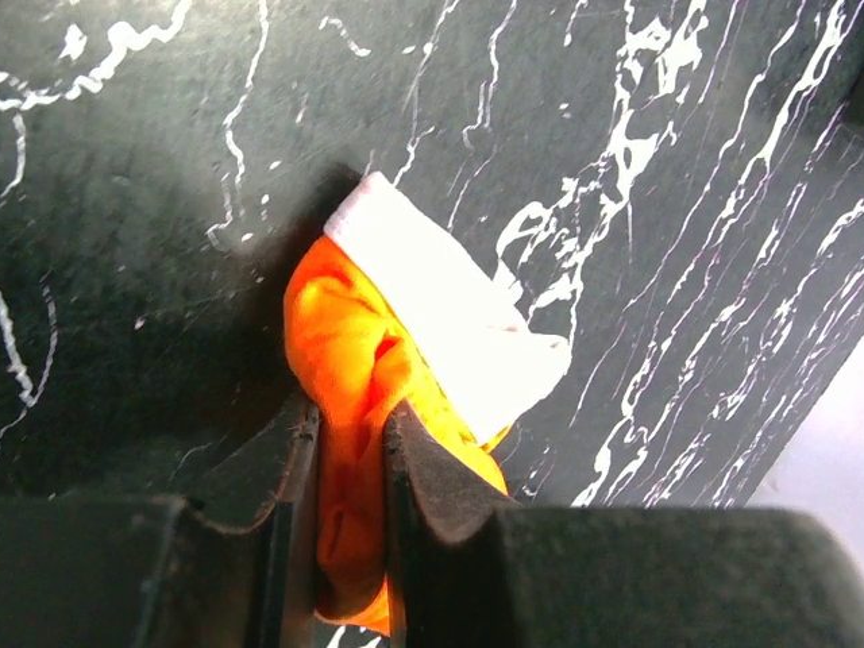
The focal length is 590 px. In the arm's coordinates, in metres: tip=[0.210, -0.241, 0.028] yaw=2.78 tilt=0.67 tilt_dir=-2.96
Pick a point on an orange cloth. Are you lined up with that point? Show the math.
Orange cloth: at (357, 363)
Spot straight below the gripper: (319, 368)
Gap right in the picture ~ -0.008 m (as if seen from straight overhead; perspective puts the point's pixel right of the landing spot)
Gap up in the picture ~ 0.023 m
Picture right, in the arm's axes = (cos(yaw), sin(yaw)) = (cos(2.78), sin(2.78)) = (-0.935, 0.354)
Picture up, in the arm's axes = (-sin(yaw), cos(yaw)) = (-0.354, -0.935)
Move = gap right * picture right + gap up * picture up = -0.008 * (-0.935, 0.354) + 0.023 * (-0.354, -0.935) = (-0.001, -0.024) m
Goal = tip + move = (0.210, -0.241) + (-0.001, -0.024) = (0.209, -0.265) m
Length of the move = sqrt((-0.001)**2 + (-0.024)**2) = 0.024 m
Lined up (within 0.02 m)? 0.024 >= 0.02, so no
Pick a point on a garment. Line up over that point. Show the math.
Garment: at (405, 330)
Spot straight below the gripper: (319, 368)
Gap right in the picture ~ 0.012 m
Gap up in the picture ~ 0.020 m
Picture right, in the arm's axes = (cos(yaw), sin(yaw)) = (cos(2.78), sin(2.78)) = (-0.935, 0.354)
Picture up, in the arm's axes = (-sin(yaw), cos(yaw)) = (-0.354, -0.935)
Move = gap right * picture right + gap up * picture up = 0.012 * (-0.935, 0.354) + 0.020 * (-0.354, -0.935) = (-0.018, -0.014) m
Goal = tip + move = (0.210, -0.241) + (-0.018, -0.014) = (0.192, -0.255) m
Length of the move = sqrt((-0.018)**2 + (-0.014)**2) = 0.023 m
Lined up before moving (within 0.02 m)? 0.023 >= 0.02, so no
